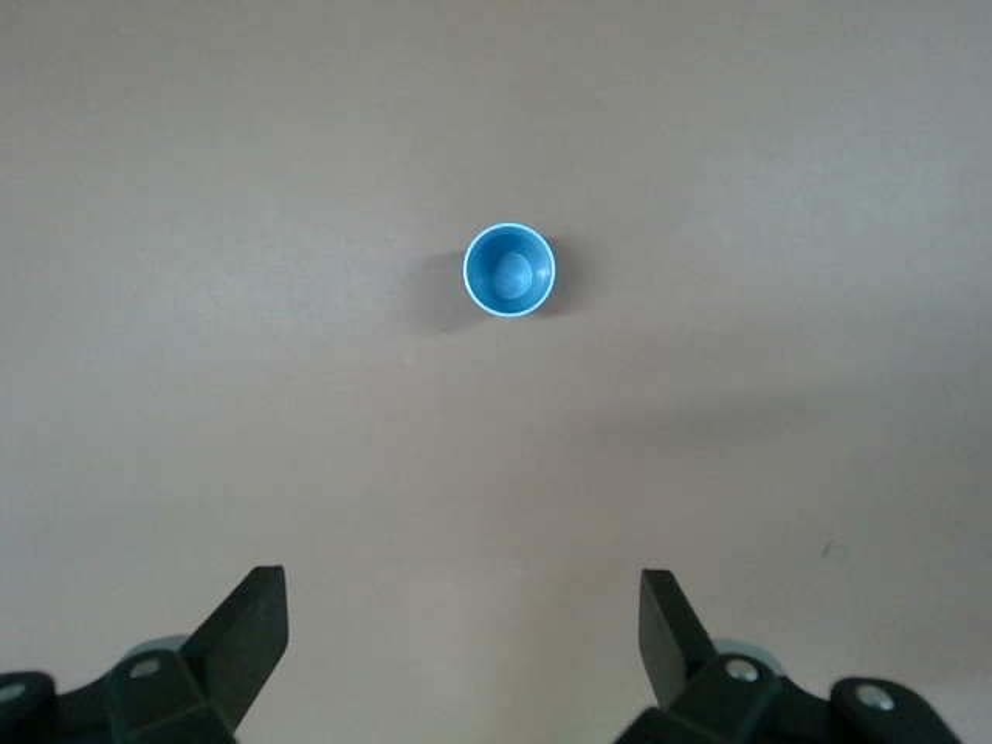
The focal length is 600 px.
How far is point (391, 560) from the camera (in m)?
0.644
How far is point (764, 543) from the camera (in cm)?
64.1
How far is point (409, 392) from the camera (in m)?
0.622
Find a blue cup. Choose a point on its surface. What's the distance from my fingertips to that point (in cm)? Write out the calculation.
Where the fingertips would meet: at (463, 605), depth: about 16.4 cm
Blue cup: at (507, 259), depth: about 59.0 cm
Forward = object depth - fingertip depth = 59.0 - 16.4 = 42.6 cm
Right of the fingertips: about 1.7 cm
Down from the fingertips: about -17.9 cm
Distance = sqrt(forward^2 + right^2 + down^2) = sqrt(42.6^2 + 1.7^2 + (-17.9)^2) = 46.2 cm
